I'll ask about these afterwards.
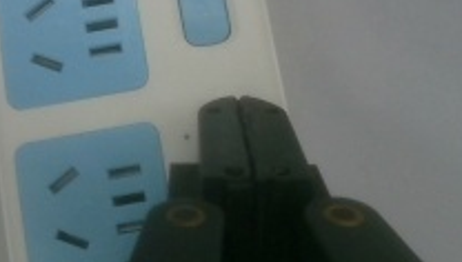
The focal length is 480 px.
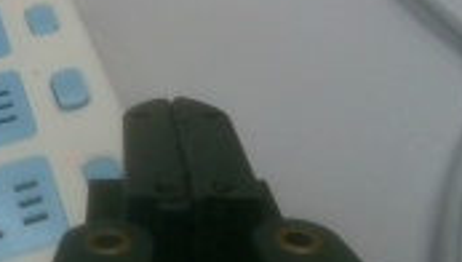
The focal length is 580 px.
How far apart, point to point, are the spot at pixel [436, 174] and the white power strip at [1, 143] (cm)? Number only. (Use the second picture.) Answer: 17.0
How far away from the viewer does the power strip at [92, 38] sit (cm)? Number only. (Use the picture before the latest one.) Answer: 11.4
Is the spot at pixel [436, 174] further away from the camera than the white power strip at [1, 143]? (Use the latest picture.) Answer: yes
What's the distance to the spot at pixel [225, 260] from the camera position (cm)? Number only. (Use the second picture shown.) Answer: 8.2
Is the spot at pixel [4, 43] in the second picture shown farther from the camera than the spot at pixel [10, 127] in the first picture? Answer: yes
